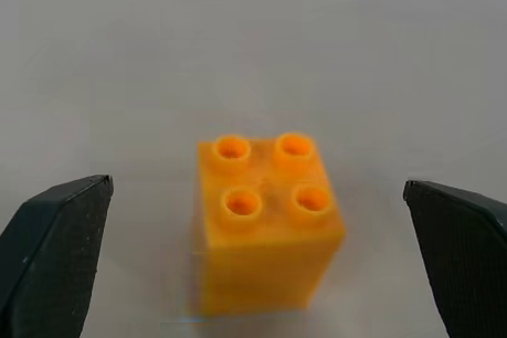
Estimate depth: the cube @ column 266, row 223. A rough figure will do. Approximately 11cm.
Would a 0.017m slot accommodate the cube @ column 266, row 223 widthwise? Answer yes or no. No.
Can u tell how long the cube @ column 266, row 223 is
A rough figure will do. About 5cm, I think.
